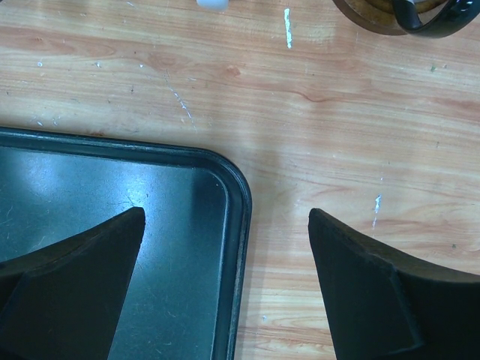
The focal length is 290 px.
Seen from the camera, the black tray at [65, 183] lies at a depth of 20.9 cm.
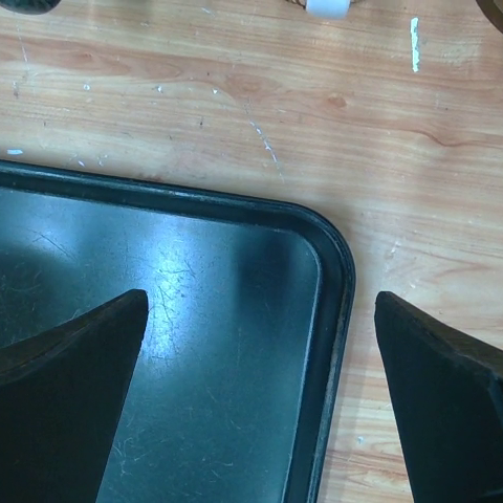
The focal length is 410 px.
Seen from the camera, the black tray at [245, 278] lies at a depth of 22.3 cm.
